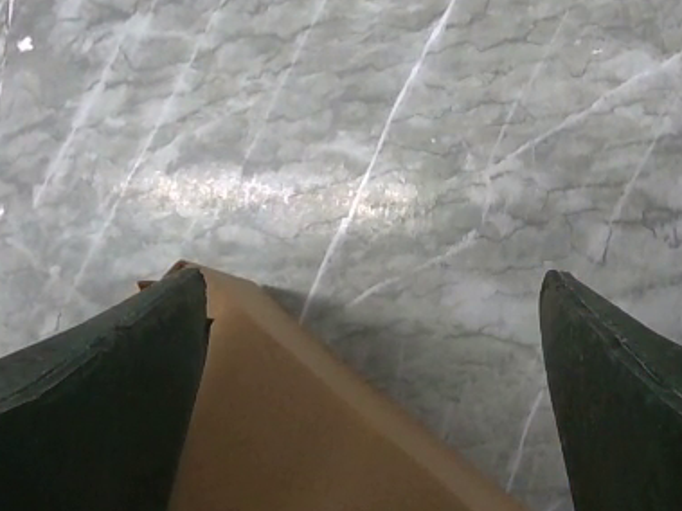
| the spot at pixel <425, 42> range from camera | 221 millimetres |
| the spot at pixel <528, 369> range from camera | 206 millimetres |
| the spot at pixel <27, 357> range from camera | 102 millimetres |
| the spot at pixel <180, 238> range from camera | 240 millimetres |
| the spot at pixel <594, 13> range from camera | 207 millimetres |
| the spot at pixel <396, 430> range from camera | 179 millimetres |
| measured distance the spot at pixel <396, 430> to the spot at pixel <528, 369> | 50 millimetres |
